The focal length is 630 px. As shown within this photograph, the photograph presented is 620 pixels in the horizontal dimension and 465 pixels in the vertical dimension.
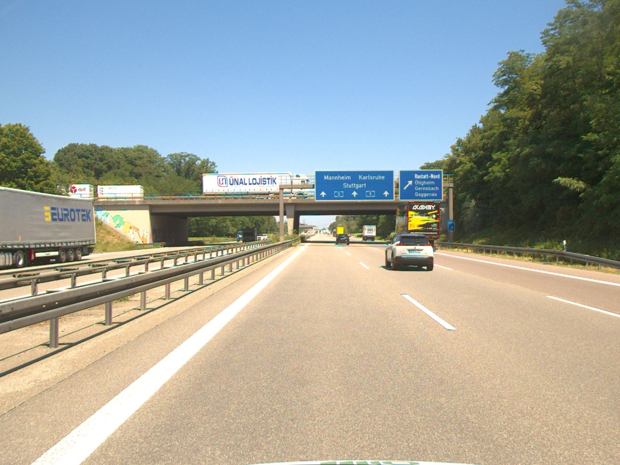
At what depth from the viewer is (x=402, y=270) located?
2544 centimetres

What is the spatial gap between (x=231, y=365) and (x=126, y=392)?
1470 millimetres

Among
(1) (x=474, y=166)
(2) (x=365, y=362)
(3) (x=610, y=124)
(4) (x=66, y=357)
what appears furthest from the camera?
(1) (x=474, y=166)

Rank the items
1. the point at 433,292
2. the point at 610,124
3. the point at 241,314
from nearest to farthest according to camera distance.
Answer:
the point at 241,314, the point at 433,292, the point at 610,124

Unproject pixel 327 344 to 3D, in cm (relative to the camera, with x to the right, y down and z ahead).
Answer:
(24, 149, 871)

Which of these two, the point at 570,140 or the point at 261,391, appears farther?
the point at 570,140

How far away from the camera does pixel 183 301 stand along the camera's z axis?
1406 centimetres

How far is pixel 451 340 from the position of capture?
353 inches

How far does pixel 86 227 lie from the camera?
4368cm

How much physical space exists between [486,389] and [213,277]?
15.2 m

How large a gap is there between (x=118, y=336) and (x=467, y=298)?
8.69 meters

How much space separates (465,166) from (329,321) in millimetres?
65486

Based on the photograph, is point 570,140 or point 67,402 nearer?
point 67,402

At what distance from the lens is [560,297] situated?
1518 centimetres

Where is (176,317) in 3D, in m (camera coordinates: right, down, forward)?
(-2.39, 1.45, 11.30)

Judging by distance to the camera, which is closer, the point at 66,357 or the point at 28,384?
the point at 28,384

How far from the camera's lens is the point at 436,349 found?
325 inches

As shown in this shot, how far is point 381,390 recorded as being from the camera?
6120 millimetres

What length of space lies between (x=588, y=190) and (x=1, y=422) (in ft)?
132

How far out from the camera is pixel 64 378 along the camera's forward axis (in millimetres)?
6721

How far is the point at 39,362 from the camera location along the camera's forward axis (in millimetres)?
7526

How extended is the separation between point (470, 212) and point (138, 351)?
2619 inches

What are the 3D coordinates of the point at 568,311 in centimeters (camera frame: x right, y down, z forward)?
(521, 153, 1240)
